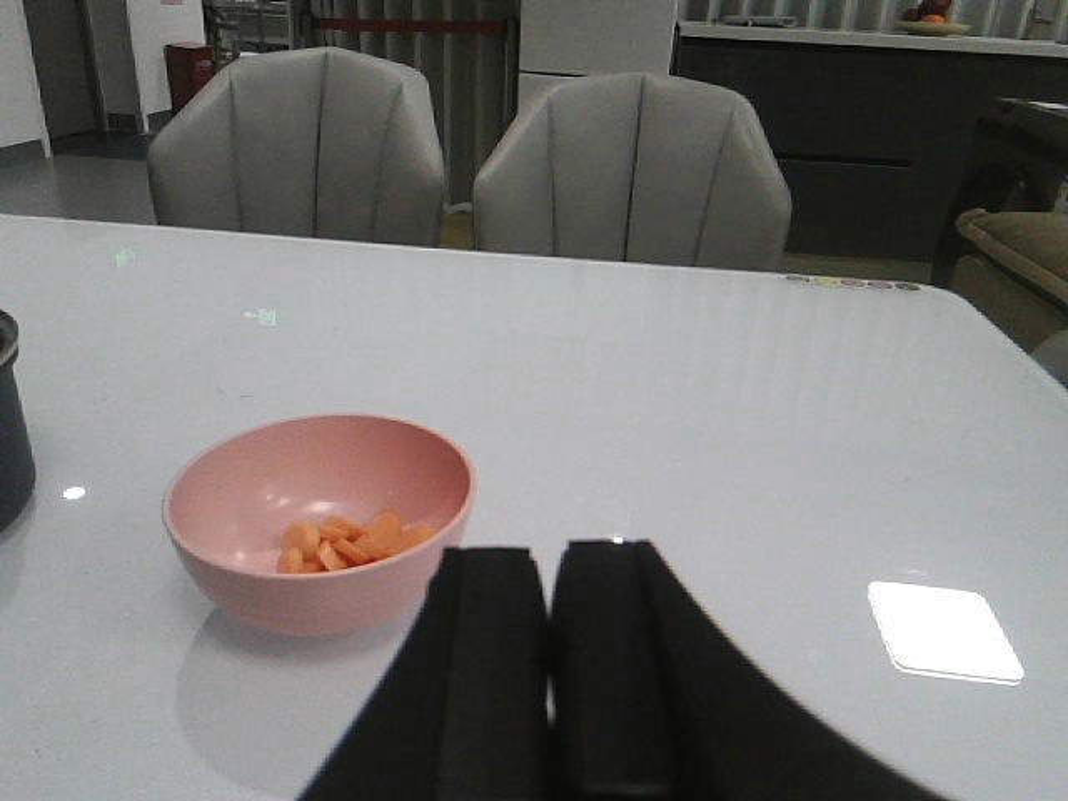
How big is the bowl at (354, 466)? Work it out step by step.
True size ~ 12.2 cm
Edges: (166, 524), (464, 524)
Size in the image = 464 - 166 = 298 px
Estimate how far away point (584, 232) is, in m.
1.318
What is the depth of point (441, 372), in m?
0.622
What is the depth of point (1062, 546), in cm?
45.5
